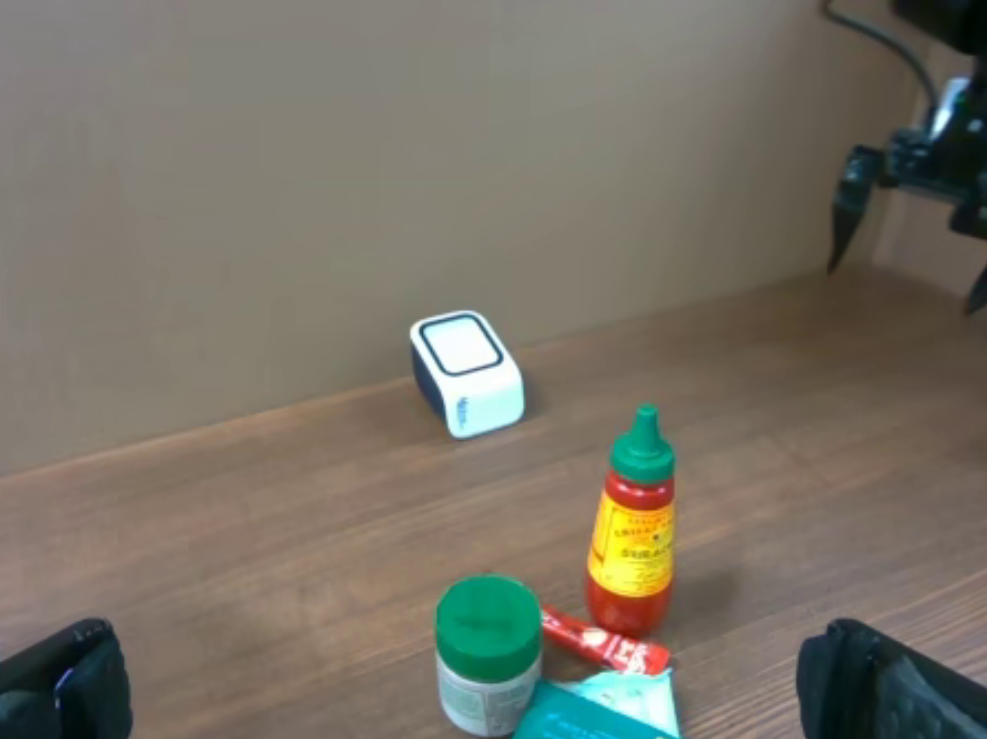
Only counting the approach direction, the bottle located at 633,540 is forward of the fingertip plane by 31.3 centimetres.
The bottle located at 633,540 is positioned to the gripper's right.
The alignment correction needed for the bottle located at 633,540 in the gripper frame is 10.4 centimetres to the right and 21.6 centimetres down.
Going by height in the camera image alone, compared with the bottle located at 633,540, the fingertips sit lower.
